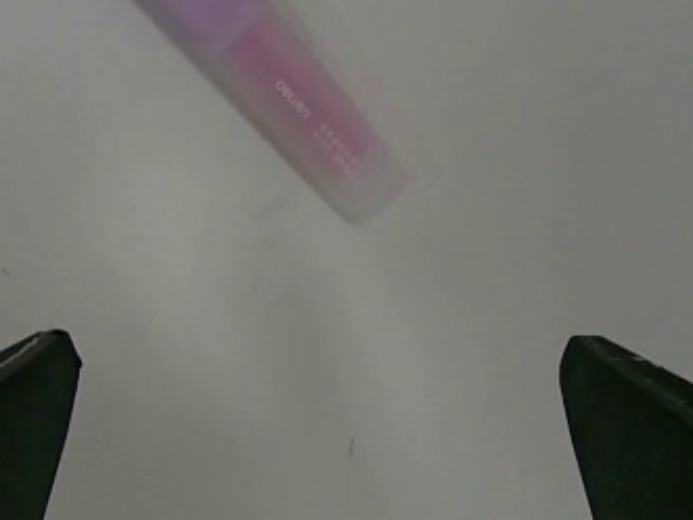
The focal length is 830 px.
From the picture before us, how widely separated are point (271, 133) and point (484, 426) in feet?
0.492

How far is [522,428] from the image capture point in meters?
0.333

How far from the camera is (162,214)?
0.242m

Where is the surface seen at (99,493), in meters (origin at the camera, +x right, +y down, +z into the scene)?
(-0.081, 0.076, 0.269)

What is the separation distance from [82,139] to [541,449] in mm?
222

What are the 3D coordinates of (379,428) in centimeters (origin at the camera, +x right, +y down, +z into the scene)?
(1.2, 6.1, 30.5)

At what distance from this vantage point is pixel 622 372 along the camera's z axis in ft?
0.392

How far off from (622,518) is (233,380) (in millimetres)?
172

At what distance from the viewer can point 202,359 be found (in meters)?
0.265

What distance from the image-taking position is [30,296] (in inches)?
9.29

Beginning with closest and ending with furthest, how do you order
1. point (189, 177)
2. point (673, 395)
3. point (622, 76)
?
1. point (673, 395)
2. point (189, 177)
3. point (622, 76)

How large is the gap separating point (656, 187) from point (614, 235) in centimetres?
2.4

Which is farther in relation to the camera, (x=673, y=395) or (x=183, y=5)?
(x=183, y=5)

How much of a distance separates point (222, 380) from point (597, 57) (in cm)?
16.7

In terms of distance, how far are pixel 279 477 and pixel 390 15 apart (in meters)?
0.162

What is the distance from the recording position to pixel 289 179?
254mm

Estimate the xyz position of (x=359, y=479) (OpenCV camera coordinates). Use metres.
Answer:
(0.004, 0.081, 0.310)

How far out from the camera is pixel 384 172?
10.50 inches

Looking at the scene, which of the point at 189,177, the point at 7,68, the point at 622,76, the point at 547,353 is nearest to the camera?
the point at 7,68

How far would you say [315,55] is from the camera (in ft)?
0.796

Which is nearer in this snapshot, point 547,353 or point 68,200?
point 68,200

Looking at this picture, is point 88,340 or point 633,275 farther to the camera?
point 633,275

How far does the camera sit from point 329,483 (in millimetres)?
305
